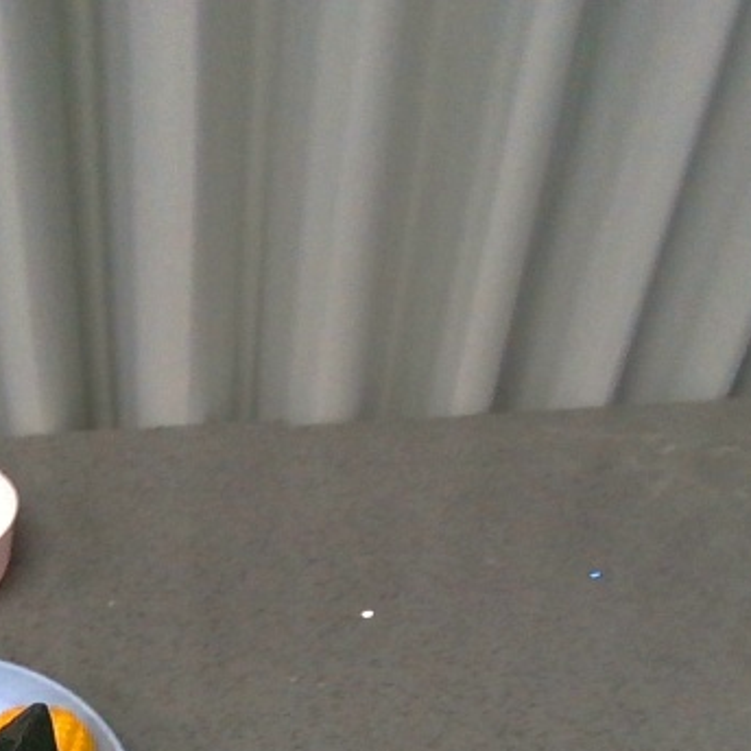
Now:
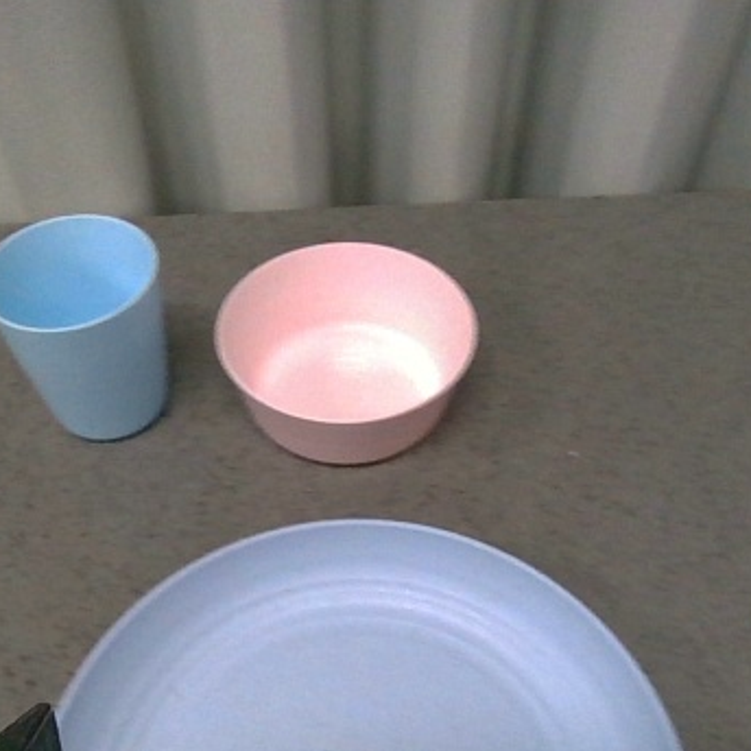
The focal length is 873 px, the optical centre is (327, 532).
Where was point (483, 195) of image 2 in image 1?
[70, 429]
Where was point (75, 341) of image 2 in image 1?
out of view
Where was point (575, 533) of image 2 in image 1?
[102, 660]
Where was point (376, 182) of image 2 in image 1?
out of view
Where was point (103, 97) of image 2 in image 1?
out of view
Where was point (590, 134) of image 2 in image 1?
[146, 381]
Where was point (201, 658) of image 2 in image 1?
out of view
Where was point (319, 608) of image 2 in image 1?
out of view
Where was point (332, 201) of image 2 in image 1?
out of view
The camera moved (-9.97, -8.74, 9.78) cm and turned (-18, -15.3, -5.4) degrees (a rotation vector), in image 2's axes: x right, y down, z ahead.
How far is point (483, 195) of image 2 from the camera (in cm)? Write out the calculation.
Same point in image 1: (70, 429)
Lens distortion: small
Corrected for the turn = (70, 429) rotated by (18, 15.3, 5.4) degrees = (324, 125)
Disparity in x = 324 − 483 = -159 px
Pixels from centre = 324 − 327 = -3 px
Depth = (focal length × move right − pixels from centre × move ahead) / disparity = (873 × (-9.97) − (-3) × 9.78) / (-159) = (-8703.81 − (-29.34)) / (-159) = -8674.47 / (-159) = 54.6 cm
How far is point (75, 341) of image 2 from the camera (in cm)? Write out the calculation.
Same point in image 1: out of view, so can't triangulate
Estimated depth ≈ 35.2 cm
